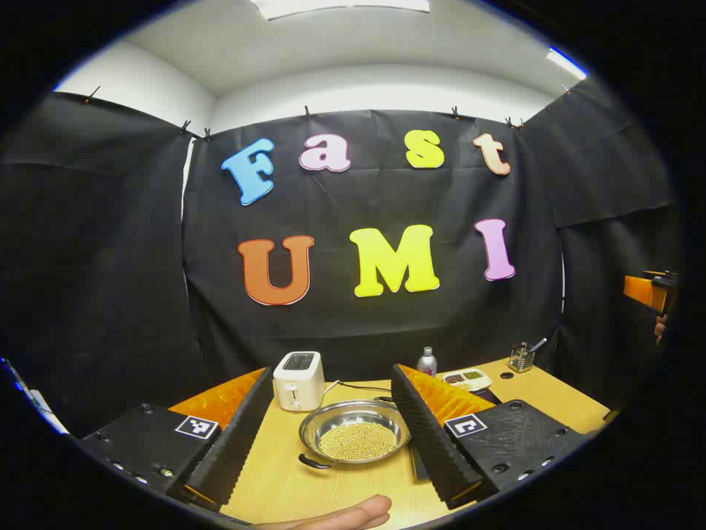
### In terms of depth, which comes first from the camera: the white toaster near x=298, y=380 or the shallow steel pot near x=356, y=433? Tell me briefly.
Closer: the shallow steel pot

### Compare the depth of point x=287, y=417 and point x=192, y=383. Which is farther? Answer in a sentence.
Point x=192, y=383 sits farther back.

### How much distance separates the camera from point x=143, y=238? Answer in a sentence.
The depth is 631 mm.

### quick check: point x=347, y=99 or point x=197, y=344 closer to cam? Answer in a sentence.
Pretty sure it's point x=197, y=344.

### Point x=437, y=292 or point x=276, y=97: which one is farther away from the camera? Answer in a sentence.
Point x=276, y=97 is the farther one.

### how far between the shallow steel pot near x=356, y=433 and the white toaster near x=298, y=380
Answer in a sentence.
They're about 222 mm apart.

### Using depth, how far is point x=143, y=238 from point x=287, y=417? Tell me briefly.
Approximately 880 mm.

